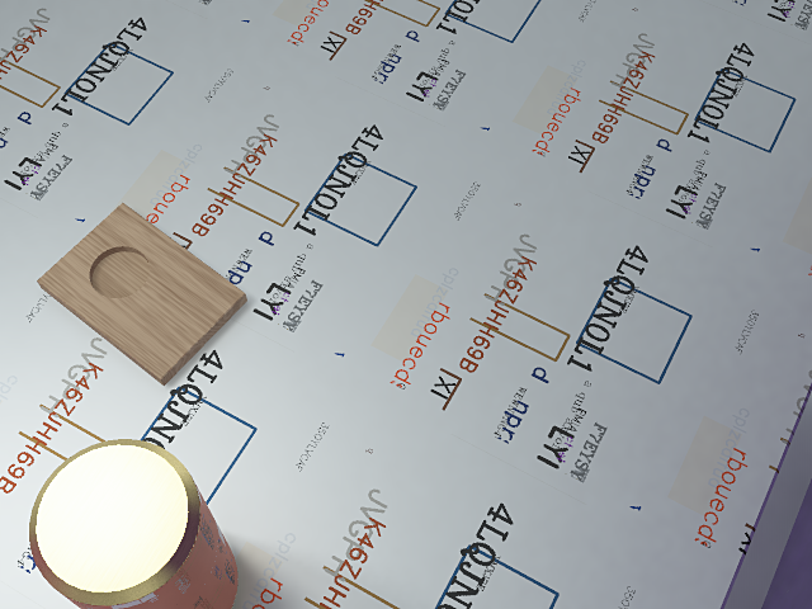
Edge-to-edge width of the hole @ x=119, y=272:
33 millimeters
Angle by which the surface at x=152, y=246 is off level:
0 degrees
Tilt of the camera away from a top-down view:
28 degrees
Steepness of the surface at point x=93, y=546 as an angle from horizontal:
0 degrees
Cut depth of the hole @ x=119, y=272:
6 millimeters
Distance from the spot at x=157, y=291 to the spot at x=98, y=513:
195 millimeters
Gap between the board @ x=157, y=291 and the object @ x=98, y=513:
74 millimeters
